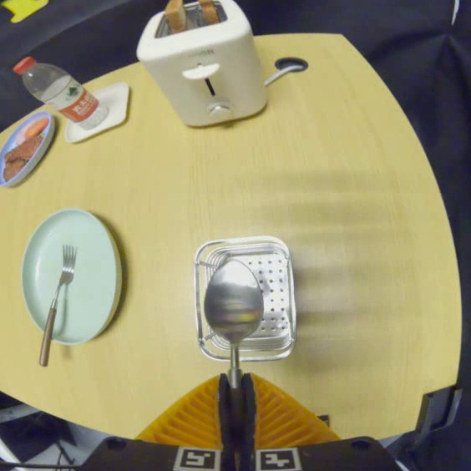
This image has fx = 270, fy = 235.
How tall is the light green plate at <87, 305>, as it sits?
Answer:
1.6 cm
